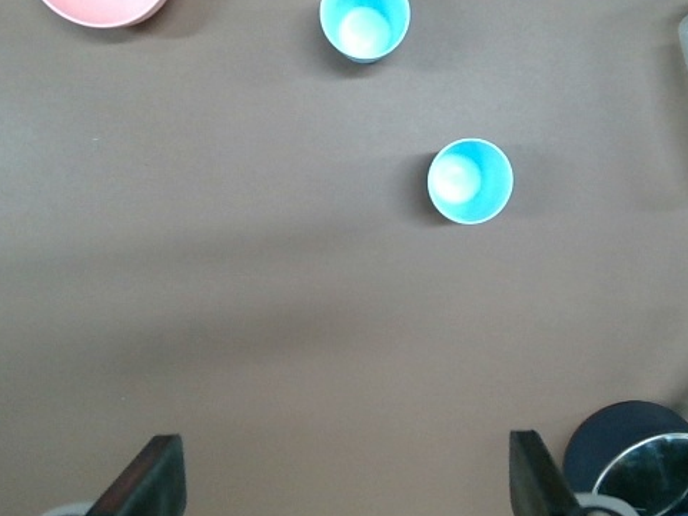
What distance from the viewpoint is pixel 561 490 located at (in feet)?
0.375

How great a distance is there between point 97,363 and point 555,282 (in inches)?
19.68

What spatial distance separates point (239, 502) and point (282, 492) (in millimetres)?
50

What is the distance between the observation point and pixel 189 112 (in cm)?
56.8

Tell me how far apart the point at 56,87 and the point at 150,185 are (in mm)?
133

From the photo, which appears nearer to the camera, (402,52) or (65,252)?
(402,52)

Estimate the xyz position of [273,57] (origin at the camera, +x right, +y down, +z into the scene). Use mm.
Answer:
(-70, -202, 556)

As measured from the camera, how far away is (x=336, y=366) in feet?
1.993

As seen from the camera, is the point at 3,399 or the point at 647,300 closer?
the point at 647,300

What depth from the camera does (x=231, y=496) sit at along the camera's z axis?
2.090 feet

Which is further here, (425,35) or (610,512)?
(425,35)

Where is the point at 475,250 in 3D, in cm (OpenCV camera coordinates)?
(14.0, -0.8, 58.0)

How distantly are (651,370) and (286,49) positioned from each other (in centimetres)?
52.4

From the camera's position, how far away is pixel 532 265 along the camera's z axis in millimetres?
580

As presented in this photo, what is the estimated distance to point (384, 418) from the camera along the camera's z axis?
0.615 metres

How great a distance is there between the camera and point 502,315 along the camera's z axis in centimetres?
59.1

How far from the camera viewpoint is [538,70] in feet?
1.791

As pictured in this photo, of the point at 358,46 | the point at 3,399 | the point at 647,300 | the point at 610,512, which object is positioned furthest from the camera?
the point at 3,399

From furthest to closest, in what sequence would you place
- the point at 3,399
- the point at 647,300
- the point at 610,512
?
the point at 3,399 > the point at 647,300 > the point at 610,512

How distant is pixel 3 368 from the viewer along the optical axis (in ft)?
2.039

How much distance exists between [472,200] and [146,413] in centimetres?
42.0

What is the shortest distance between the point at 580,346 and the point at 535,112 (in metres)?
0.259

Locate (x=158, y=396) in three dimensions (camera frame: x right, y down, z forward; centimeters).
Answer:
(-20.0, 15.0, 62.0)
